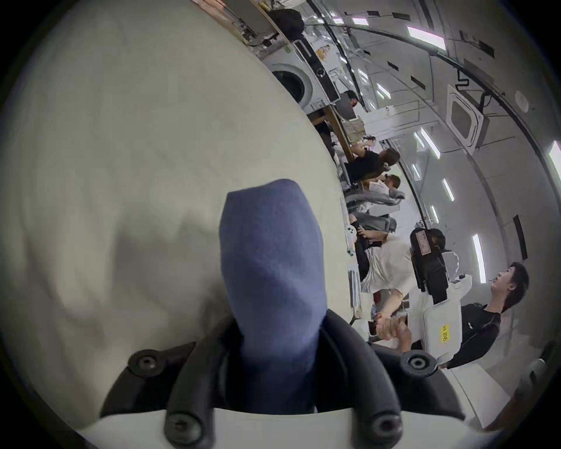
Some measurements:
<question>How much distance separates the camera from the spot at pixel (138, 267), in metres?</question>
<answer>Roughly 0.089 metres.</answer>
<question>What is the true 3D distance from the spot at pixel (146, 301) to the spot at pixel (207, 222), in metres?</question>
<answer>Roughly 0.094 metres.</answer>
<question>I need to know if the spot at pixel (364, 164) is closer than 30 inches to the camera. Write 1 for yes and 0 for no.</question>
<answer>0</answer>
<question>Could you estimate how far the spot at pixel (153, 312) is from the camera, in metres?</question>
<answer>Roughly 0.088 metres.</answer>
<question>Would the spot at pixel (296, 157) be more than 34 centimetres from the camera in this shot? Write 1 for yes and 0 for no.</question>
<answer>1</answer>
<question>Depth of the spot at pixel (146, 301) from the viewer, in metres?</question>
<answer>Roughly 0.087 metres.</answer>
